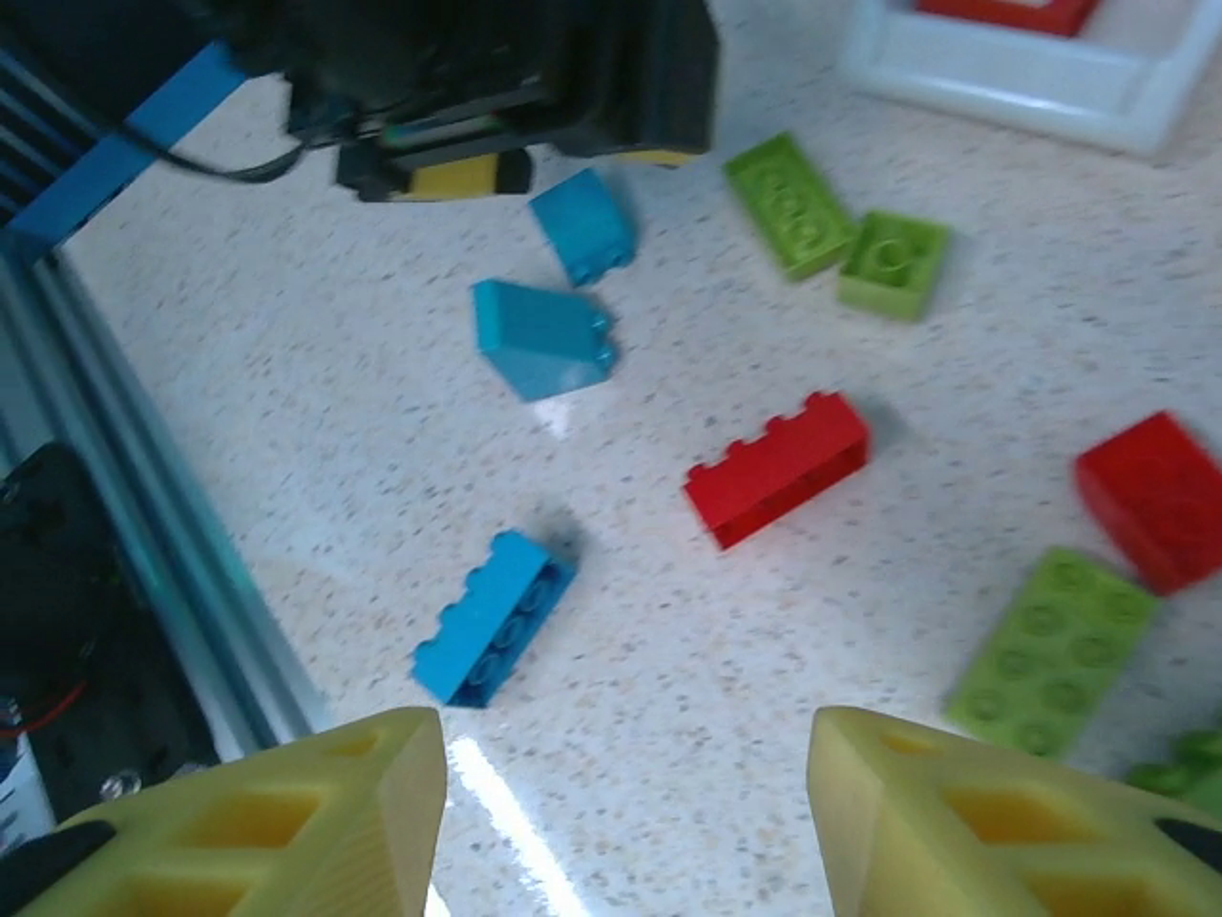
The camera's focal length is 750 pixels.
- in this photo, which way does the red lego at pixel [812, 449] have to slide to end up at the blue lego at pixel [516, 591]: right or left?
- left
- Which way does the green lego at pixel [1066, 635] need to move, left or right, to be horizontally centred in the photo?
- left
- To get the blue lego at pixel [516, 591] to the red lego at pixel [812, 449], which way does it have to go in the frame: down or up?
- up
- In this photo, would you say the green lego at pixel [1066, 635] is down or up from the red lego at pixel [812, 449]?
- down
